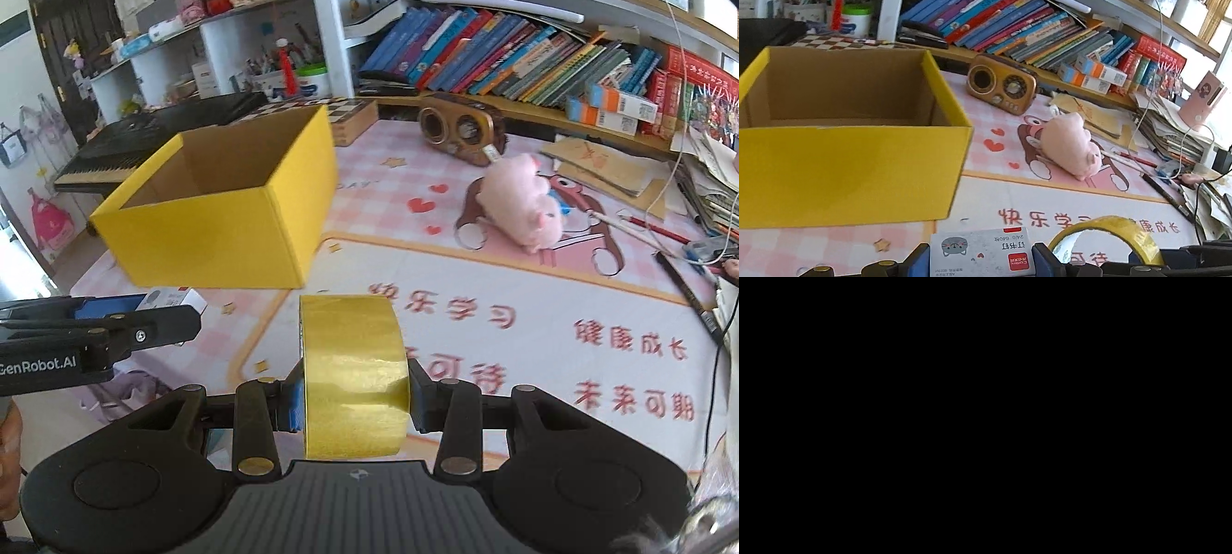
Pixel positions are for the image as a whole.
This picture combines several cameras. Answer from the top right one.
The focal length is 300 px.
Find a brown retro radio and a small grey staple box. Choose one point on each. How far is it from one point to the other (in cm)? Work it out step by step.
Brown retro radio: pixel (1003, 83), depth ≈ 55.0 cm
Small grey staple box: pixel (980, 259), depth ≈ 12.8 cm
Offset across the image ≈ 21.8 cm
Depth offset = 55.0 − 12.8 = 42.2 cm
Straight-line distance = √(offset across the image² + depth offset²) = √(21.8² + 42.2²) = 47.5 cm
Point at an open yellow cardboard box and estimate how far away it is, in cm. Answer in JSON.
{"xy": [835, 173], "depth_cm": 23.0}
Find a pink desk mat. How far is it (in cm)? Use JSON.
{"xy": [1063, 197], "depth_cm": 41.5}
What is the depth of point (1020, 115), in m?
0.585
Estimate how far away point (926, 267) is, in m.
0.121
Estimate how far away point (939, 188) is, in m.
0.288
